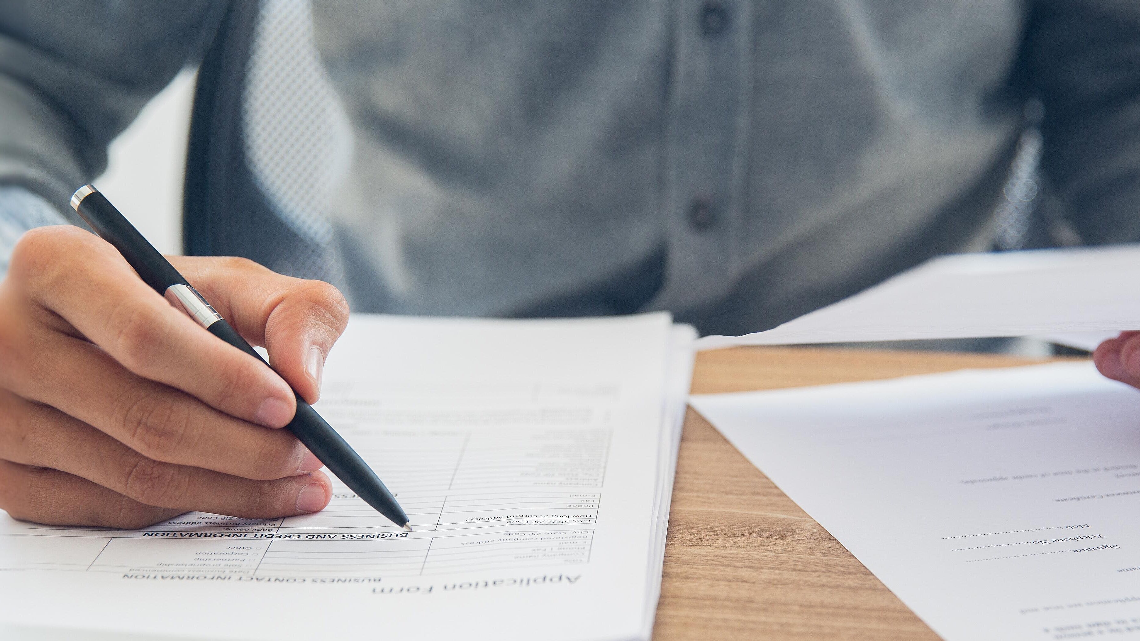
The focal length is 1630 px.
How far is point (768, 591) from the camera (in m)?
0.407
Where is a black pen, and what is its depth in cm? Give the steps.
Pixel: (228, 333)
Endpoints: (81, 189), (407, 530)
Span in the image = √((407 - 81)² + (530 - 189)²) = 472 px
True span ≈ 12.8 cm
Depth = focal length · true span / span in the image = 1630 · 12.8 / 472 = 44.2 cm
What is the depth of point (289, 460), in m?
0.429
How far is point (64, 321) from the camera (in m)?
0.435
